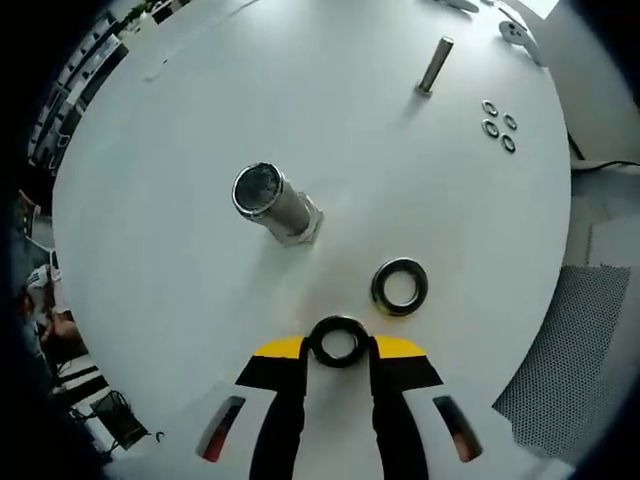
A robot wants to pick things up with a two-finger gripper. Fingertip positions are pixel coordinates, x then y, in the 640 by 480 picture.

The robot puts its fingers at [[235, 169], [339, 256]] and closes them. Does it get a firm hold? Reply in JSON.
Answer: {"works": true}

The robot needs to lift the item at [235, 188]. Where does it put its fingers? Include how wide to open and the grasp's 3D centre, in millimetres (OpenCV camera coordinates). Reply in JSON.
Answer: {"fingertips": [[249, 273], [317, 153]], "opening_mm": 63, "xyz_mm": [-23, -14, 90]}

